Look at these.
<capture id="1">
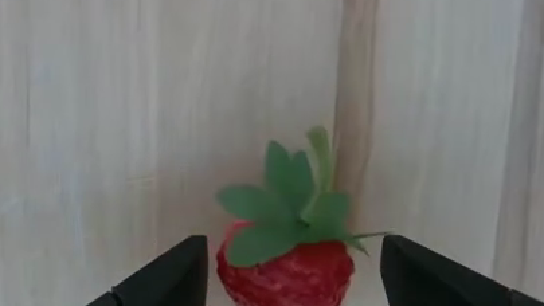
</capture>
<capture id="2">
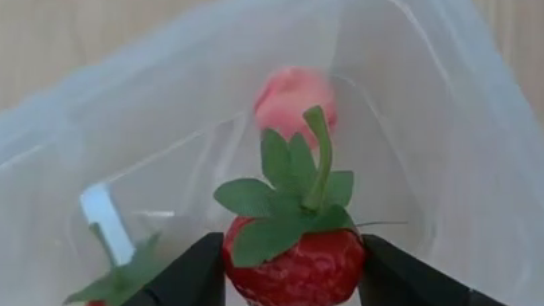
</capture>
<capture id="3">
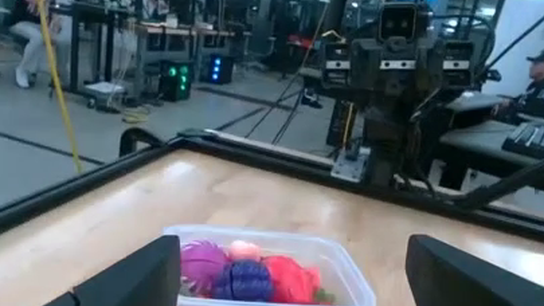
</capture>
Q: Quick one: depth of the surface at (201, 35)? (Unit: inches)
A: 174.4
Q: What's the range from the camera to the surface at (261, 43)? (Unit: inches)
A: 182.7
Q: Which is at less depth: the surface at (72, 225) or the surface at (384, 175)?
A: surface at (72, 225)
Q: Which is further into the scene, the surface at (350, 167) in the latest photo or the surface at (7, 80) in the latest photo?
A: surface at (7, 80) in the latest photo
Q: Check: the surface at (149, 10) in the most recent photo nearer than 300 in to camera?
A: Yep.
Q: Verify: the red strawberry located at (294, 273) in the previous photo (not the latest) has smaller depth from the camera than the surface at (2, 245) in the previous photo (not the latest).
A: Yep.
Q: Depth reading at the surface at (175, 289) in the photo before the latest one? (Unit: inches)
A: 2.9
